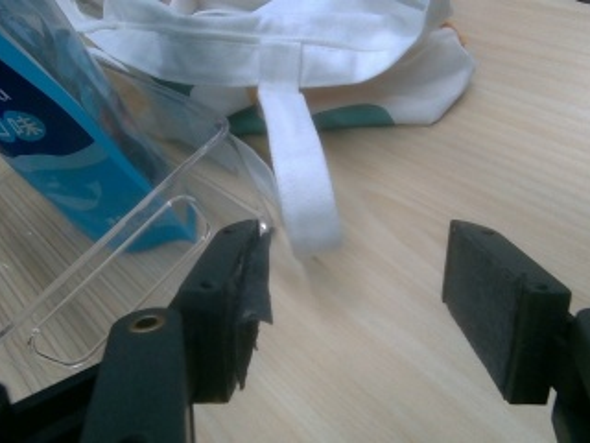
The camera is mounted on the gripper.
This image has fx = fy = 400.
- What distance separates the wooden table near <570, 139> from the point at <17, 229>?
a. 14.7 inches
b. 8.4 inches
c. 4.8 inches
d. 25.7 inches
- a
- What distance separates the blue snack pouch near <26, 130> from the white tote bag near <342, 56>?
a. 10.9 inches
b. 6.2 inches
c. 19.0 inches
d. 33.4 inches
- b
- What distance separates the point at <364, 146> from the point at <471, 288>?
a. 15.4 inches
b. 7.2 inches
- b
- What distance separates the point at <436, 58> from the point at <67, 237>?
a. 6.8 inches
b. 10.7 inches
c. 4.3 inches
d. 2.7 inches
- b
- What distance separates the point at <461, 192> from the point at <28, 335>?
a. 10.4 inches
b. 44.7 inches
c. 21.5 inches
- a
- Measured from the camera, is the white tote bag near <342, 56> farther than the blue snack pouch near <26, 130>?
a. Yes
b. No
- a
